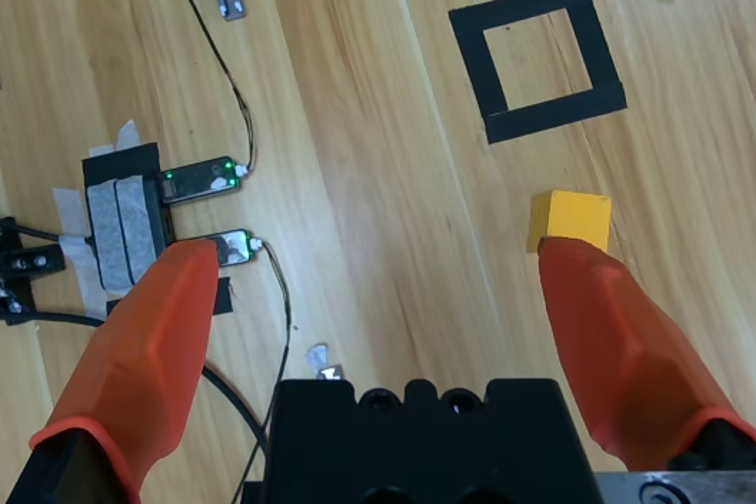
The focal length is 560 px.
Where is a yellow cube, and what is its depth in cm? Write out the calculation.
Location: (568, 214)
Endpoints: (530, 222), (609, 222)
Apparent size = 609 - 530 = 79 px
True size: about 4.9 cm
Distance from the camera = focal length * true size / apparent size = 560 * 4.9 / 79 = 34.7 cm
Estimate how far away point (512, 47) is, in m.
0.40
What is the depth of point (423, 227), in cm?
39.2
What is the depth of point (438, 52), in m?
0.40
